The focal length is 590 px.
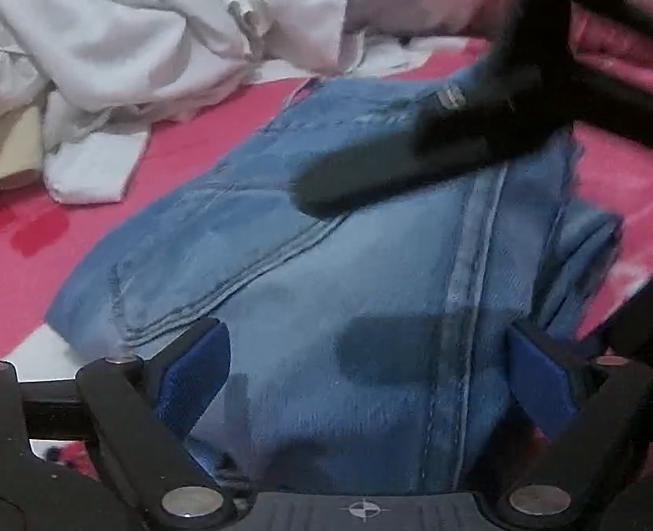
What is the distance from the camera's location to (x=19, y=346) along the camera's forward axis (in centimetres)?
28.7

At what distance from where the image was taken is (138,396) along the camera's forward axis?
3.39 inches

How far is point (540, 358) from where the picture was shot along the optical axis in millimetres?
113

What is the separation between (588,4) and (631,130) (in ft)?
0.103

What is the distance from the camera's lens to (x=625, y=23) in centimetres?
10.6

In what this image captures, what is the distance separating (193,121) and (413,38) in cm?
22.7

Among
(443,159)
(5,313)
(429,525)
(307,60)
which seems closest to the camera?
(429,525)

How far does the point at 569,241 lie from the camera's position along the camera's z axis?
0.249 m

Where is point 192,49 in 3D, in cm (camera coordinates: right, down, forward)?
(-11.5, -17.9, 46.4)

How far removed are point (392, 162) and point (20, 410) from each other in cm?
8.1

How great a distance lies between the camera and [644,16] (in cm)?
10.4

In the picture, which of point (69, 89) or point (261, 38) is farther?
point (261, 38)

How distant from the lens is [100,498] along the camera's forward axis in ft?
0.202

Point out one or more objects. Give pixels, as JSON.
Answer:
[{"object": "blue jeans", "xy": [365, 243]}]

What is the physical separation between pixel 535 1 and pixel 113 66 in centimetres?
39.8

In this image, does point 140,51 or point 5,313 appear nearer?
point 5,313

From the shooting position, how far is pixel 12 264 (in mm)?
346

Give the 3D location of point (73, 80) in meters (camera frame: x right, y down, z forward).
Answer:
(-0.196, -0.136, 0.405)
